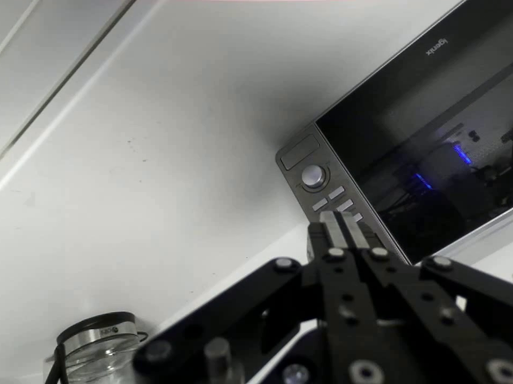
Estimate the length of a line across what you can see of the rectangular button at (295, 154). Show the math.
Actual size ≈ 5.8 cm
Edge pixels: (283, 164), (315, 139)
Size in the image = sqrt((315 - 283)^2 + (164 - 139)^2) = 41 px
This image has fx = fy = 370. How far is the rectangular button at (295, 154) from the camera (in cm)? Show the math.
Distance = focal length * actual size / size in the image = 370 * 5.8 / 41 = 52.3 cm
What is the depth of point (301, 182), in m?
0.507
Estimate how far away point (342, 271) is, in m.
0.115
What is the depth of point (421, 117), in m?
0.451
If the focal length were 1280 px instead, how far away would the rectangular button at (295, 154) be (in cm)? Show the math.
Distance = focal length * actual size / size in the image = 1280 * 5.8 / 41 = 181.1 cm
